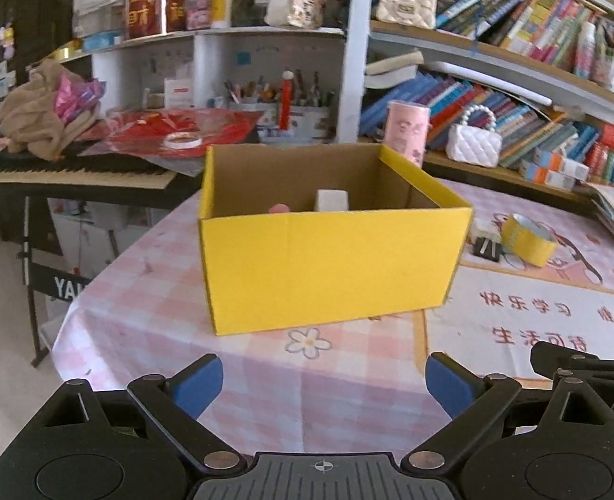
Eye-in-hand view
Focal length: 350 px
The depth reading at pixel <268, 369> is 0.286 meters.
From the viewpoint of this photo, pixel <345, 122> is 0.751 meters away.
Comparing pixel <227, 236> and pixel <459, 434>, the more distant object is pixel <227, 236>.
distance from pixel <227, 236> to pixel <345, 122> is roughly 0.586 meters
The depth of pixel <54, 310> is 1.088 meters.
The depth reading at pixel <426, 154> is 0.768 meters.
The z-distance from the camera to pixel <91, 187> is 0.611 meters.
